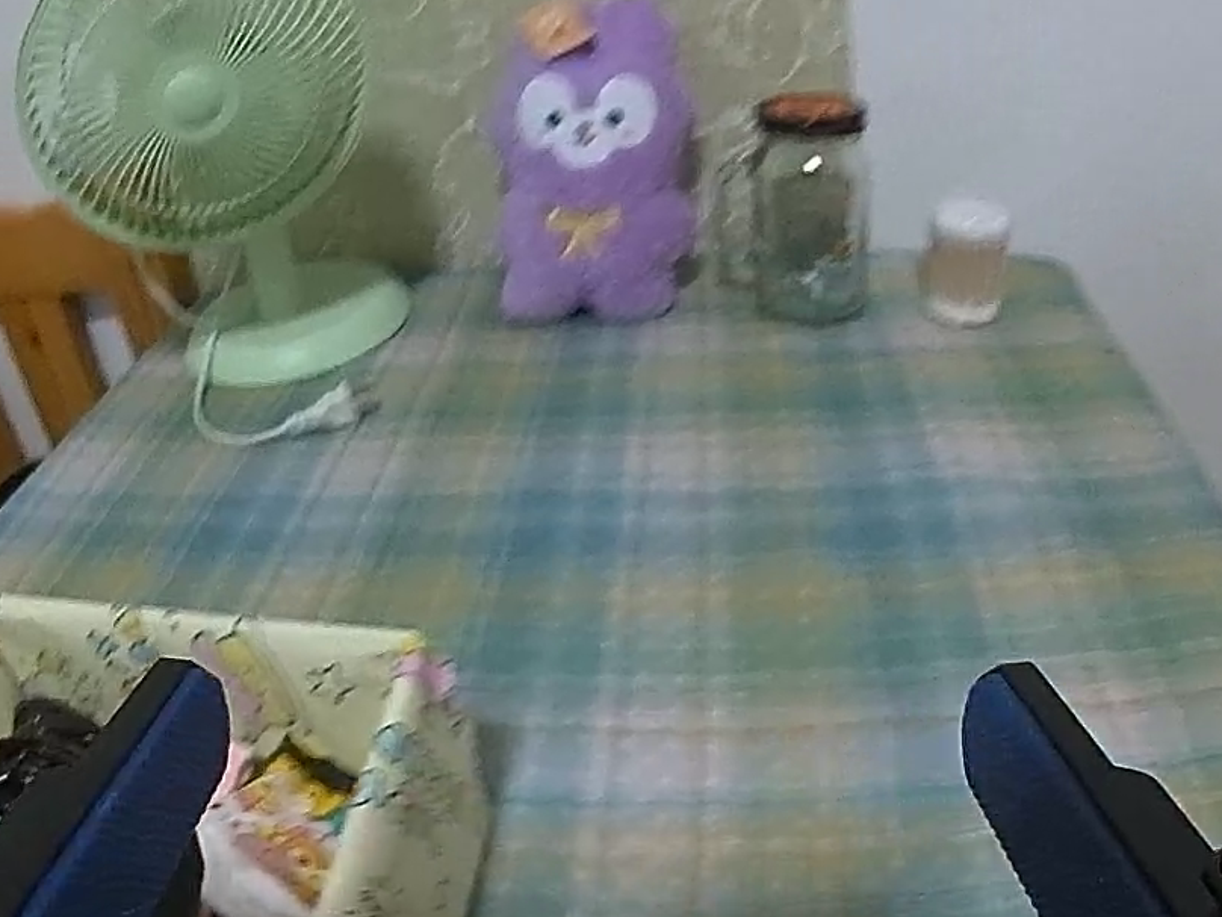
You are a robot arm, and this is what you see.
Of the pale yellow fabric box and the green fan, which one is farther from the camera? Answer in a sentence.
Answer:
That's the green fan.
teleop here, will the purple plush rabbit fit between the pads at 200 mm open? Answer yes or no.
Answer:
yes
